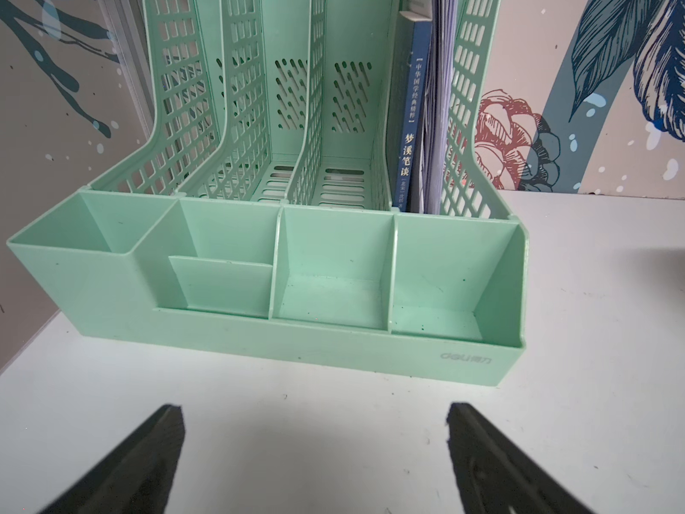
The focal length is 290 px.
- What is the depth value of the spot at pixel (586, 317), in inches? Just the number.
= 10.7
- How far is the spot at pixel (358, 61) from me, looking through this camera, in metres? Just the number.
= 0.381
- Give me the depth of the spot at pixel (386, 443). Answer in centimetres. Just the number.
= 18.3
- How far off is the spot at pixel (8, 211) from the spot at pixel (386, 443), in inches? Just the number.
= 14.5
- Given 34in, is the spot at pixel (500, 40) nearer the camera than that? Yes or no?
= yes
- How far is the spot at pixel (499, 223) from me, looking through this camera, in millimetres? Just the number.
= 206
